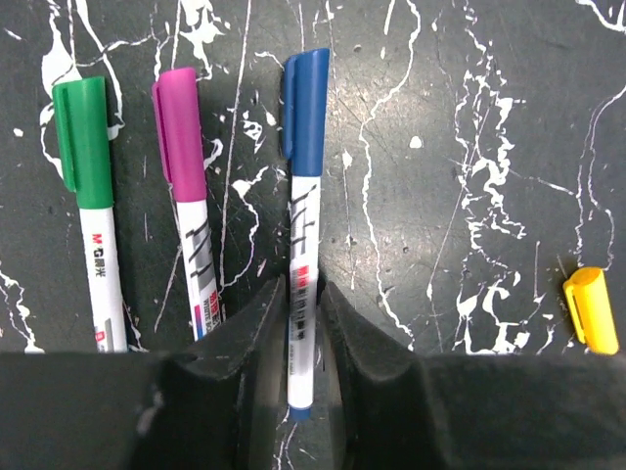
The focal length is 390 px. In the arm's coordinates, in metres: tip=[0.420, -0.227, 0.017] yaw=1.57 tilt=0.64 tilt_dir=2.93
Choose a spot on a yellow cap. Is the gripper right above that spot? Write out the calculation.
Yellow cap: pixel (585, 288)
Spot straight below the gripper: (301, 286)
Offset right in the image ≈ 0.118 m
Offset up in the image ≈ -0.004 m
Image right, in the arm's axes = (cos(yaw), sin(yaw)) = (cos(1.57), sin(1.57)) = (0.001, 1.000)
Image up, in the arm's axes = (-sin(yaw), cos(yaw)) = (-1.000, 0.001)
Move = offset right × image right + offset up × image up = 0.118 × (0.001, 1.000) + (-0.004) × (-1.000, 0.001) = (0.004, 0.118) m
Goal = tip + move = (0.420, -0.227) + (0.004, 0.118) = (0.424, -0.109) m
Distance to move = √(0.004² + 0.118²) = 0.118 m
Lined up (within 0.02 m)? 0.118 ≥ 0.02, so no
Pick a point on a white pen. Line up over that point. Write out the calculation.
White pen: pixel (305, 87)
Spot straight below the gripper: (301, 286)
Offset right in the image ≈ 0.000 m
Offset up in the image ≈ 0.071 m
Image right, in the arm's axes = (cos(yaw), sin(yaw)) = (cos(1.57), sin(1.57)) = (0.001, 1.000)
Image up, in the arm's axes = (-sin(yaw), cos(yaw)) = (-1.000, 0.001)
Move = offset right × image right + offset up × image up = 0.000 × (0.001, 1.000) + 0.071 × (-1.000, 0.001) = (-0.071, 0.000) m
Goal = tip + move = (0.420, -0.227) + (-0.071, 0.000) = (0.349, -0.227) m
Distance to move = √((-0.071)² + 0.000²) = 0.071 m
Lined up already (within 0.02 m)? 0.071 ≥ 0.02, so no
